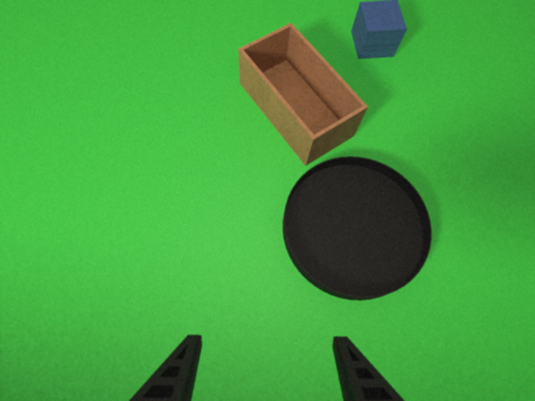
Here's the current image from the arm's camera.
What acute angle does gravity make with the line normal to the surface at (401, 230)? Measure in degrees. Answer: 0°
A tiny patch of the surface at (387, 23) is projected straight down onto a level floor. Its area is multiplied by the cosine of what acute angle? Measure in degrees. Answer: 0°
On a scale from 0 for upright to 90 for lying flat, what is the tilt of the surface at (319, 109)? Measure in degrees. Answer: 90°
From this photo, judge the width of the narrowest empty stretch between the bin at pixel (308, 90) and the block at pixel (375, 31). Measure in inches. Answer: 2.5 inches
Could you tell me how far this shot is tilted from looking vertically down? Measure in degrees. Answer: 22°
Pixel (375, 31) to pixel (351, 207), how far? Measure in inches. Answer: 7.1 inches
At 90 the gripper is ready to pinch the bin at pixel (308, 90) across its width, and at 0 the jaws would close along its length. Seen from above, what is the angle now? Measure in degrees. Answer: 55°
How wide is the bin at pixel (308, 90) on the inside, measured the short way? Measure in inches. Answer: 2.1 inches
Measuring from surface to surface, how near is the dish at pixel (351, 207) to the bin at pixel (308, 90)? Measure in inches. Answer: 0.4 inches
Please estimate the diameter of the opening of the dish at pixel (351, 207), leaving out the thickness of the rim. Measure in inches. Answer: 4.8 inches
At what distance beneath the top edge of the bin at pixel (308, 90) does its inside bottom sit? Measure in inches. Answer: 1.8 inches
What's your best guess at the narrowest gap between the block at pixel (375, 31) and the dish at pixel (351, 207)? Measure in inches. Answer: 5.1 inches
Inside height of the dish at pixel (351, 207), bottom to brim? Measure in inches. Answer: 0.6 inches
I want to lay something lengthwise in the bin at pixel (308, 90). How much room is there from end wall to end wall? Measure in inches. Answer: 4.2 inches
